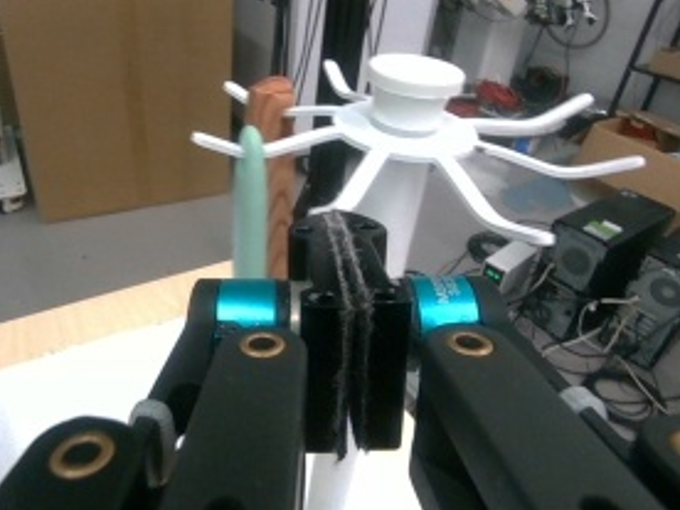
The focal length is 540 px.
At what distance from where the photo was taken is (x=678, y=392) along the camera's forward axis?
1606 mm

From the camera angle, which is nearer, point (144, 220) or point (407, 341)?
point (407, 341)

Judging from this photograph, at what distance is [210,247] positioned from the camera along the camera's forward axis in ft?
6.042

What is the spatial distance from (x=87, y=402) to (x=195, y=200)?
1.607 m

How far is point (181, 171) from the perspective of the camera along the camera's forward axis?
199.7 centimetres

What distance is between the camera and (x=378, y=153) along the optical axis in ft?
0.435

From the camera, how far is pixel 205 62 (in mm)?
1810

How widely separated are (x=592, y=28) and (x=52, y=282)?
2.921m

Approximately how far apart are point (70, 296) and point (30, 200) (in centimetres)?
61.1

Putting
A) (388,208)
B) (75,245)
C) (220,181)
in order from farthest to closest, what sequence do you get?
(220,181), (75,245), (388,208)

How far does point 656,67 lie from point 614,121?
0.444 m

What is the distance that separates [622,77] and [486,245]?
143.5cm

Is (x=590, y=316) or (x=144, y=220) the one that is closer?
(x=590, y=316)

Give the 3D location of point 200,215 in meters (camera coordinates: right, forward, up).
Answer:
(-0.532, 1.992, 0.150)

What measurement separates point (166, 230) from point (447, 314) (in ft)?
6.273

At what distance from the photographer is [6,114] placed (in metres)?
2.141

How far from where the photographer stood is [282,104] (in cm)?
15.7

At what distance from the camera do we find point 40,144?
1.669m

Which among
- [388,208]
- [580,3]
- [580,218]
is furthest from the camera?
[580,3]

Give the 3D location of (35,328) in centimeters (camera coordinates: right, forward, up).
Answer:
(-37.6, 62.5, -9.2)

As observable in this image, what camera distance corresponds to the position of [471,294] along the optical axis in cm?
8.9

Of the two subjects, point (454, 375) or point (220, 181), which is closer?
point (454, 375)

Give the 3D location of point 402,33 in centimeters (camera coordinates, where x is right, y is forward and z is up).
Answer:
(26.4, 231.0, 95.3)
